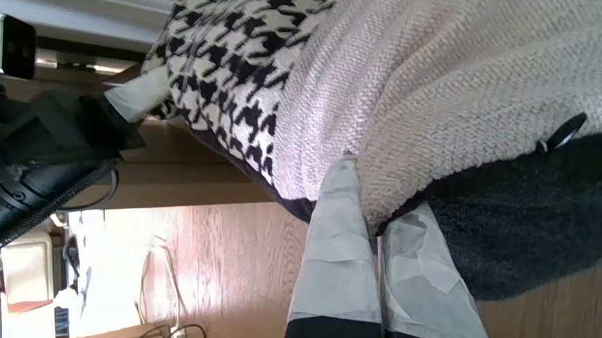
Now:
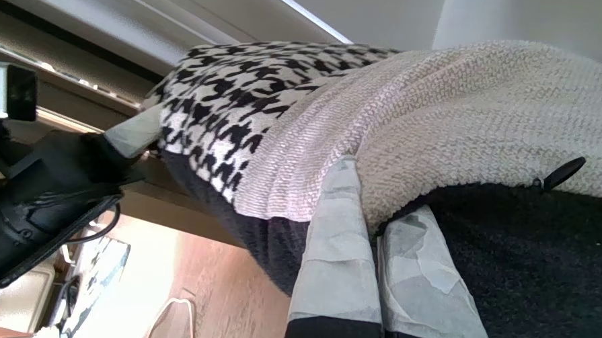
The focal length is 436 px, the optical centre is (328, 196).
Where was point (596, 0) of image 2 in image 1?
out of view
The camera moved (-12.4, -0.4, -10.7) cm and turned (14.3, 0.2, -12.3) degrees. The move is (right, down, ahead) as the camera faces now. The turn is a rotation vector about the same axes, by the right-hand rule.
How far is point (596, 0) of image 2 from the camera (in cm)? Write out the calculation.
Match in image 1: out of view, so can't triangulate
Depth by eye ~ 63.9 cm
